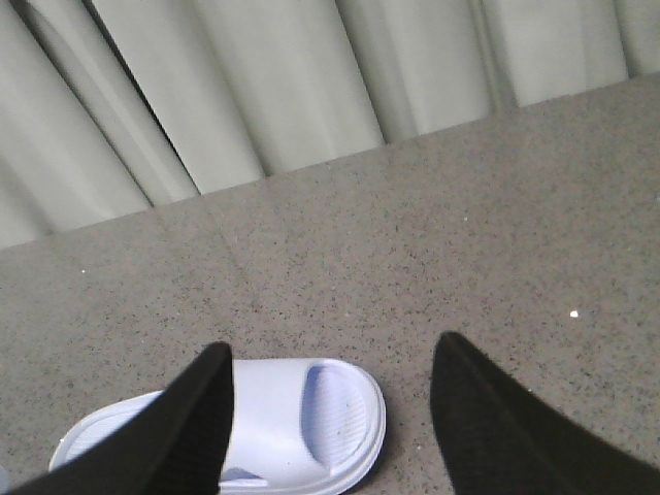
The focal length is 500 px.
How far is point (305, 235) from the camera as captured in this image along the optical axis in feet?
1.76

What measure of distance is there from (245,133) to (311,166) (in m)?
0.10

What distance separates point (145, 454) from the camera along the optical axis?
0.235 feet

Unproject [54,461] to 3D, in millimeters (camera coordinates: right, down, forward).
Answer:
(-199, 160, 362)

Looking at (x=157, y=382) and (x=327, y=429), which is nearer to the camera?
(x=327, y=429)

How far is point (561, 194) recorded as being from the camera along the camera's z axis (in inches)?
18.11

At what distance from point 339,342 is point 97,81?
44.6 cm

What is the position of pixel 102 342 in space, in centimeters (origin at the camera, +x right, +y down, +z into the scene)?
(-22.7, 10.4, 49.8)

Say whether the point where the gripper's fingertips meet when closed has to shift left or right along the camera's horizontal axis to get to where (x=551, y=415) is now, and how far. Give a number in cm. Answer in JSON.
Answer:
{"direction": "right", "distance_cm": 3.3}

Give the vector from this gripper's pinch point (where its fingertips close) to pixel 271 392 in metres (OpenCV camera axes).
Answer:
(-0.040, 0.067, 0.205)

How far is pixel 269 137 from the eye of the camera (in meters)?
0.68

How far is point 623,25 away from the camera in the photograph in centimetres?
56.5

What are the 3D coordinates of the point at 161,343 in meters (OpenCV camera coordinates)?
(-0.159, 0.099, 0.467)

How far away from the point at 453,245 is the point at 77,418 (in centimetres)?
35.1

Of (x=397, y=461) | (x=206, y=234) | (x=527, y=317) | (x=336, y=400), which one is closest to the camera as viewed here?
(x=397, y=461)

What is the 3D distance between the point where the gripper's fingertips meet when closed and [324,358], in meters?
0.28

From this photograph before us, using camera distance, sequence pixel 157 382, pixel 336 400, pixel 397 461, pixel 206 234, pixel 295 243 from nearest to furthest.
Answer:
pixel 397 461
pixel 336 400
pixel 157 382
pixel 295 243
pixel 206 234

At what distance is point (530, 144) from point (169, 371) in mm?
425

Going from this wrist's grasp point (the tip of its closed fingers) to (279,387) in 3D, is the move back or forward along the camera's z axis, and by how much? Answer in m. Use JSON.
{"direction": "forward", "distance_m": 0.208}

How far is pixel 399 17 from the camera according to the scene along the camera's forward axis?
558 mm

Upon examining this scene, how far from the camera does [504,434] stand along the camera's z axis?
0.07m

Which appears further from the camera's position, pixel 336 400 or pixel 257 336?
pixel 257 336

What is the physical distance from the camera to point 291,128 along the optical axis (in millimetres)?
662

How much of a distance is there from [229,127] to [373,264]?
0.966 feet

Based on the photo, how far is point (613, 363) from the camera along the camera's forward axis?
0.32 meters

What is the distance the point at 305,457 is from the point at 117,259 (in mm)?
427
